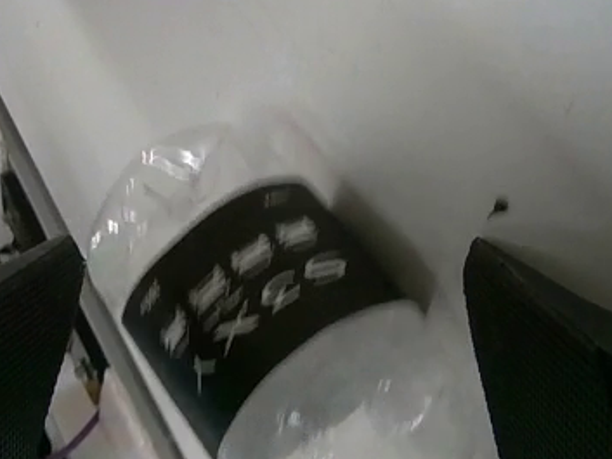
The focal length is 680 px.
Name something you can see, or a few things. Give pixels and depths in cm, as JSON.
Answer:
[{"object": "bottle", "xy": [285, 355], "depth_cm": 14.2}]

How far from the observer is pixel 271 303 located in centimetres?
14.6

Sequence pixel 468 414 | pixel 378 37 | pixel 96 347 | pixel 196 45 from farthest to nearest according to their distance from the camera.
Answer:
pixel 96 347
pixel 196 45
pixel 468 414
pixel 378 37

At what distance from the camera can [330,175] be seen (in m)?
0.184

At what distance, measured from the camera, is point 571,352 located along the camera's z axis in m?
0.094

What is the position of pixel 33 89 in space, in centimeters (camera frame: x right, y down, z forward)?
(-17.0, -8.8, 41.6)

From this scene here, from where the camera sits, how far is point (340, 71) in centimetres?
16.4

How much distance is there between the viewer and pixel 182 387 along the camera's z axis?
0.502ft

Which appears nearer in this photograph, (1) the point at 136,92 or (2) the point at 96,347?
(1) the point at 136,92

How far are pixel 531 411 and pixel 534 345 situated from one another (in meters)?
0.011

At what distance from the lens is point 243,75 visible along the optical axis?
203mm

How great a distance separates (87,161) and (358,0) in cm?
25.8

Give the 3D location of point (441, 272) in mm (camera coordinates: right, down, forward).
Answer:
(32, 10, 161)

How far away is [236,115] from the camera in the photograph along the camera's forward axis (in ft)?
0.704

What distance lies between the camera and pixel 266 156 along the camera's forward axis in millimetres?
206

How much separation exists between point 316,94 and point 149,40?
102 millimetres

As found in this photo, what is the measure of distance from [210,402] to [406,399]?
4.2cm

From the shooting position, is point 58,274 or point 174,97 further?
point 174,97
